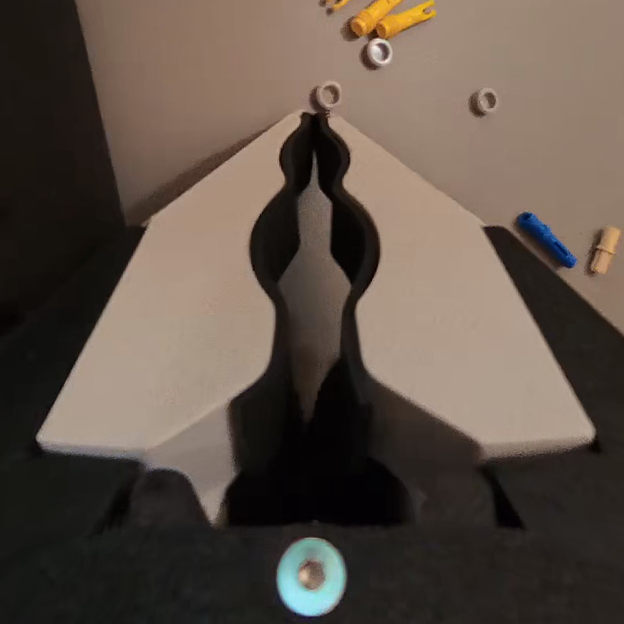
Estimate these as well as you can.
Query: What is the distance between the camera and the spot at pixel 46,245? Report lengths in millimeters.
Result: Approximately 113 mm
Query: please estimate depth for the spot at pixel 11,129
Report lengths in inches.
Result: Approximately 4.2 in
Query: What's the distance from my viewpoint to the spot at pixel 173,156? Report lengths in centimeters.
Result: Approximately 13.7 cm
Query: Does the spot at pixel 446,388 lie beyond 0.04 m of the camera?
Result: Yep
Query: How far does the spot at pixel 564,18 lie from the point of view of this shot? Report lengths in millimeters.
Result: Approximately 172 mm
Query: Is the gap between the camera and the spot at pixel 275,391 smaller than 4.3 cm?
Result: Nope
